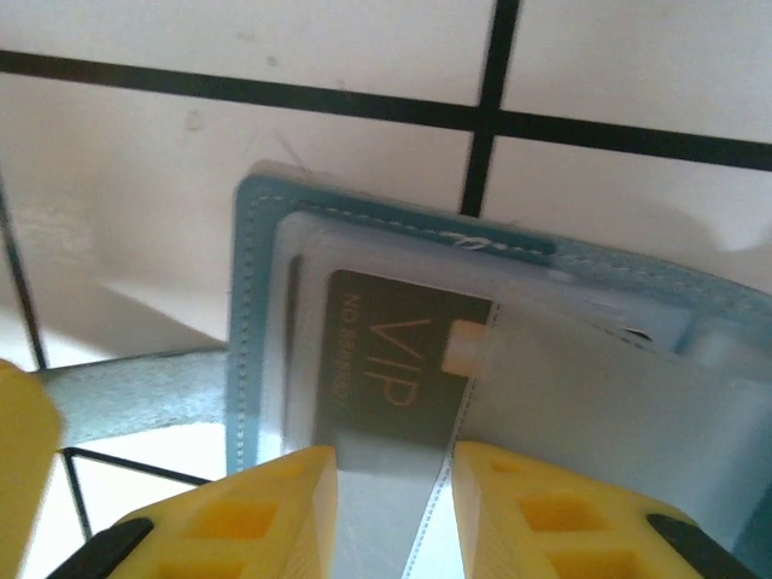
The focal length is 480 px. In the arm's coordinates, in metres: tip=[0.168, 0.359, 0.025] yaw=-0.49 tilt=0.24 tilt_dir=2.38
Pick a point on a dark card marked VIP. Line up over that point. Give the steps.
Dark card marked VIP: at (392, 368)
Where the gripper would land: (396, 469)
Error right in the picture ≈ -0.001 m
Error up in the picture ≈ 0.023 m
Picture right, in the arm's axes = (cos(yaw), sin(yaw)) = (cos(-0.49), sin(-0.49)) = (0.882, -0.471)
Picture up, in the arm's axes = (-sin(yaw), cos(yaw)) = (0.471, 0.882)
Move = error right × picture right + error up × picture up = -0.001 × (0.882, -0.471) + 0.023 × (0.471, 0.882) = (0.010, 0.021) m
New position = tip + move = (0.168, 0.359) + (0.010, 0.021) = (0.178, 0.380) m
Distance to move = √(0.010² + 0.021²) = 0.023 m
Lined up before moving (within 0.02 m)? 0.023 ≥ 0.02, so no
